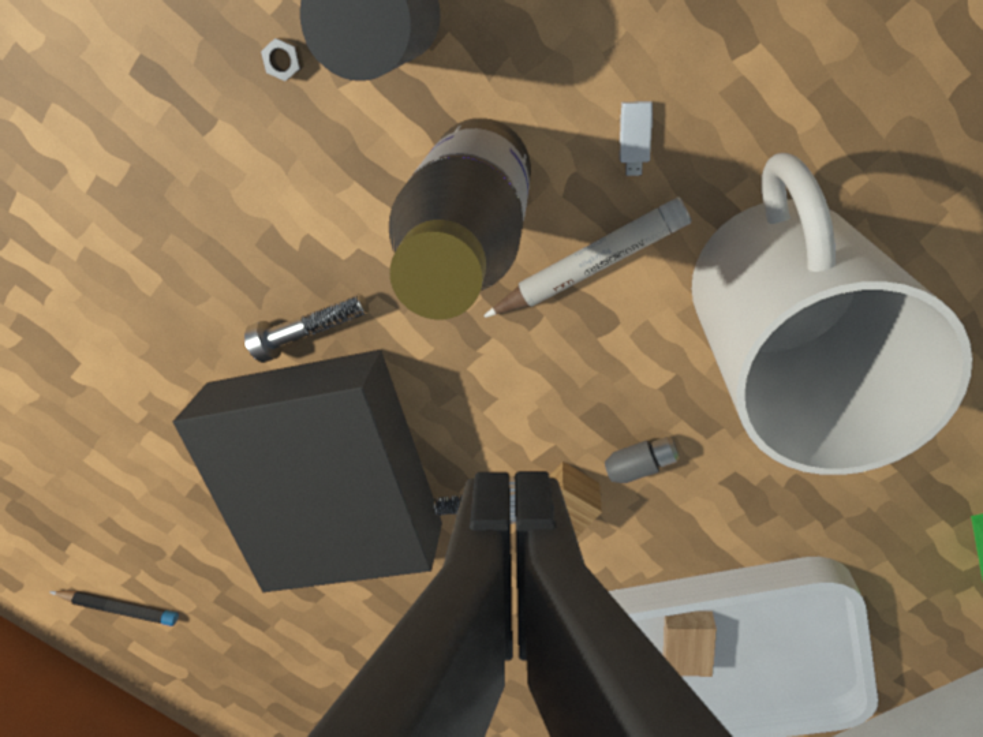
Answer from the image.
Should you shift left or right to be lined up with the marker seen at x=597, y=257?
right
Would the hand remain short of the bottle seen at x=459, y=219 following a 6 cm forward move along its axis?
yes
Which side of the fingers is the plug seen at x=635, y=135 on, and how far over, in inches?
2 in right
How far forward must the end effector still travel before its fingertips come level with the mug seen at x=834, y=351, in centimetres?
23 cm
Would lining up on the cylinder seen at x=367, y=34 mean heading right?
no
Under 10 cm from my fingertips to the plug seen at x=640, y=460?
no
